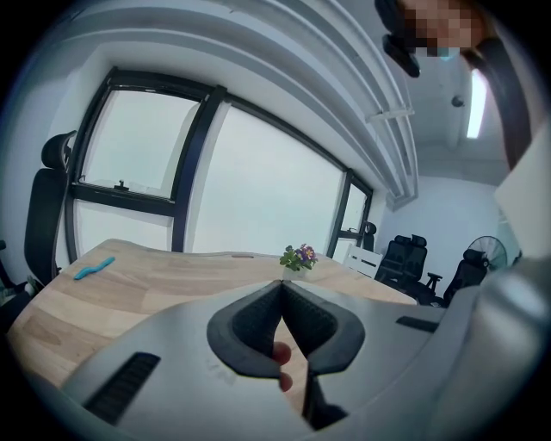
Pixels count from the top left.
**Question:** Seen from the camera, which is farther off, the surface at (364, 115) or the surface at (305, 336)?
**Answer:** The surface at (364, 115).

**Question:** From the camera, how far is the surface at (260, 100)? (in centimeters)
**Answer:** About 74.8cm.

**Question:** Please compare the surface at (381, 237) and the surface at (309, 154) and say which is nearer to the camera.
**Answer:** The surface at (309, 154).

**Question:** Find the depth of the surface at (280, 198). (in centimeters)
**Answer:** About 115.9cm.

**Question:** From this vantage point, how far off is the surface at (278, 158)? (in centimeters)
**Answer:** About 107.1cm.

